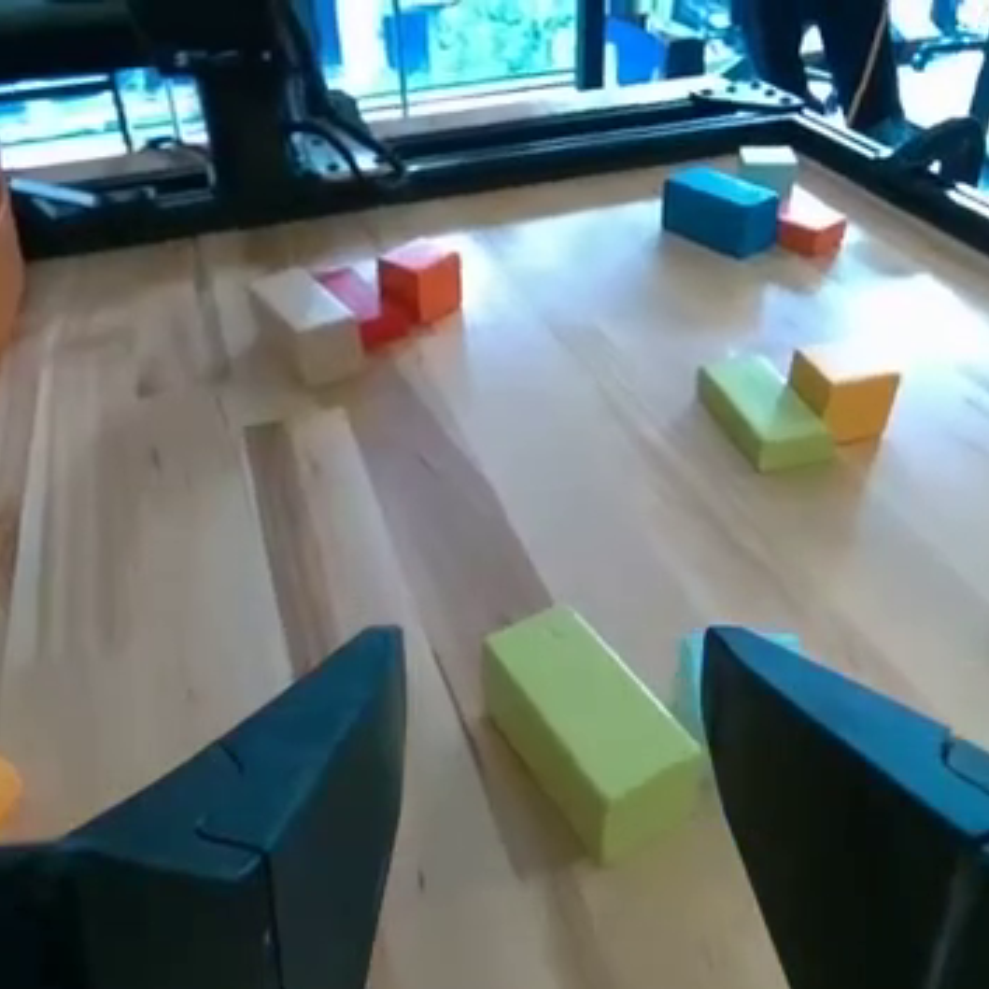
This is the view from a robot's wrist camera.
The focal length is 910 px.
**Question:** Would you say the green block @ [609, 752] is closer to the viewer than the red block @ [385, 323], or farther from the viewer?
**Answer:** closer

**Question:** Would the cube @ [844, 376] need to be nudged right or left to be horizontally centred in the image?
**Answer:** left

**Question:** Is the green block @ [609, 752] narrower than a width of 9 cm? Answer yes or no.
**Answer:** yes

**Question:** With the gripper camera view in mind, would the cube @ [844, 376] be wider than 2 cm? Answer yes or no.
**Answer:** yes

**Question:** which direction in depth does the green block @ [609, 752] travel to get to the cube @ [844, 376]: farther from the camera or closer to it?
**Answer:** farther

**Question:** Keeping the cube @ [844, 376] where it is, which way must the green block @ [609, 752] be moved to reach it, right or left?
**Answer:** right

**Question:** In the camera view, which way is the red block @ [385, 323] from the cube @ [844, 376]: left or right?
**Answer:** left

